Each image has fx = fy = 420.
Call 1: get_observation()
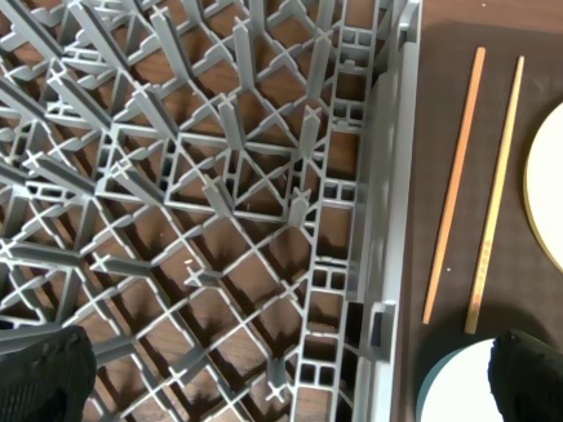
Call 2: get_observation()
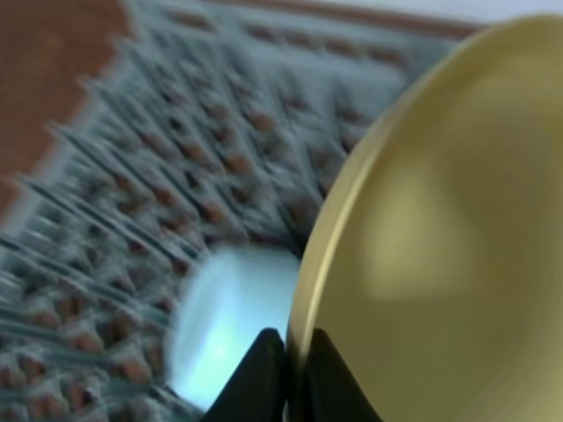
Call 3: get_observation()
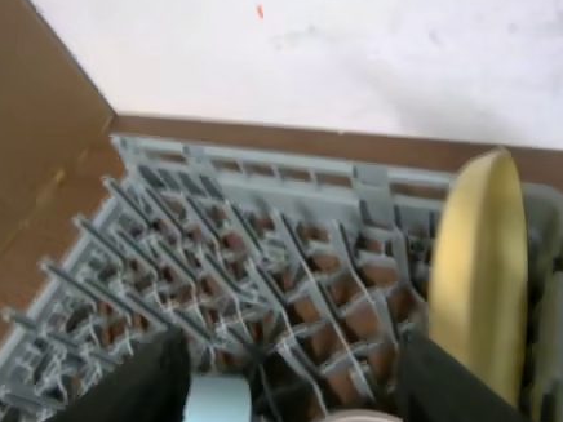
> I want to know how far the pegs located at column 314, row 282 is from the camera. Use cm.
39.4cm
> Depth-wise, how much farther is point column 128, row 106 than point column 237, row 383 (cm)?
40.8cm
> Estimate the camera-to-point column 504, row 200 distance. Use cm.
26.1cm
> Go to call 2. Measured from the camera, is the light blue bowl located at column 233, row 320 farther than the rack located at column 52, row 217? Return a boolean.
false
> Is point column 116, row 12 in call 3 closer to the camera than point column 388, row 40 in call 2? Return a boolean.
false
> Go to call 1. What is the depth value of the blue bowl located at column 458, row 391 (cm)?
28.2cm
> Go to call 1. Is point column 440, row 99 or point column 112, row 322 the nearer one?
point column 112, row 322
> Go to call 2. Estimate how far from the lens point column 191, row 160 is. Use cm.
42.4cm
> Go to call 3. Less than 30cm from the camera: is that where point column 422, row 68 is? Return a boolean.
false
